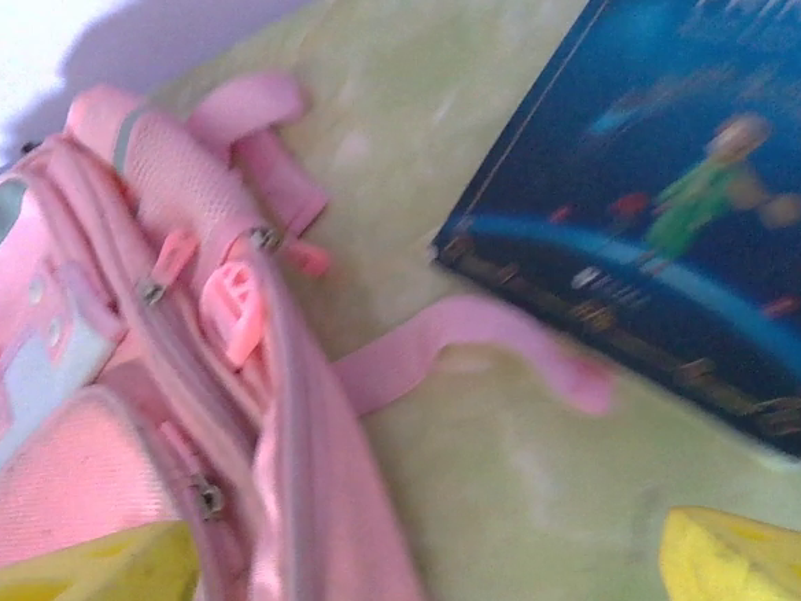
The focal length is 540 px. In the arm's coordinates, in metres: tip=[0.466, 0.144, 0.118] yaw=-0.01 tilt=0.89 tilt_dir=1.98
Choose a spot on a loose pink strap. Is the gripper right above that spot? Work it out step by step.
Loose pink strap: pixel (451, 320)
Spot straight below the gripper: (563, 530)
Error right in the image ≈ -0.035 m
Error up in the image ≈ 0.080 m
Image right, in the arm's axes = (cos(yaw), sin(yaw)) = (cos(-0.01), sin(-0.01)) = (1.000, -0.010)
Image up, in the arm's axes = (-sin(yaw), cos(yaw)) = (0.010, 1.000)
Move = error right * image right + error up * image up = -0.035 * (1.000, -0.010) + 0.080 * (0.010, 1.000) = (-0.034, 0.080) m
Target = tip + move = (0.466, 0.144) + (-0.034, 0.080) = (0.432, 0.224) m
Length of the move = sqrt((-0.034)^2 + 0.080^2) = 0.087 m
Lined up (within 0.02 m)? 0.087 >= 0.02, so no
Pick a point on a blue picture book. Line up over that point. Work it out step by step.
Blue picture book: pixel (674, 206)
Spot straight below the gripper: (563, 530)
Error right in the image ≈ 0.051 m
Error up in the image ≈ 0.101 m
Image right, in the arm's axes = (cos(yaw), sin(yaw)) = (cos(-0.01), sin(-0.01)) = (1.000, -0.010)
Image up, in the arm's axes = (-sin(yaw), cos(yaw)) = (0.010, 1.000)
Move = error right * image right + error up * image up = 0.051 * (1.000, -0.010) + 0.101 * (0.010, 1.000) = (0.052, 0.100) m
Target = tip + move = (0.466, 0.144) + (0.052, 0.100) = (0.518, 0.244) m
Length of the move = sqrt(0.052^2 + 0.100^2) = 0.113 m
Lined up already (within 0.02 m)? 0.113 >= 0.02, so no
